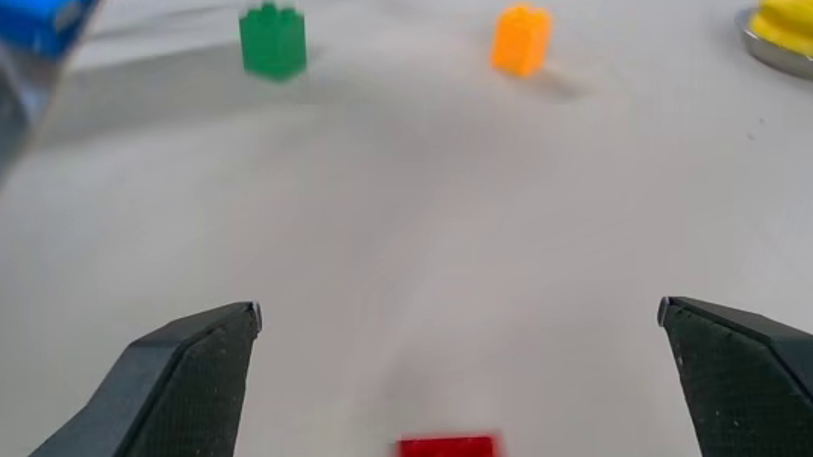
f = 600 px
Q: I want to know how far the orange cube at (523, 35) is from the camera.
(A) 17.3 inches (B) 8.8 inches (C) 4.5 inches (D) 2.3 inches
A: (A)
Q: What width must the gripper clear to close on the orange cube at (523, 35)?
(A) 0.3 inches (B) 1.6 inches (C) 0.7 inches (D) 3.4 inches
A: (B)
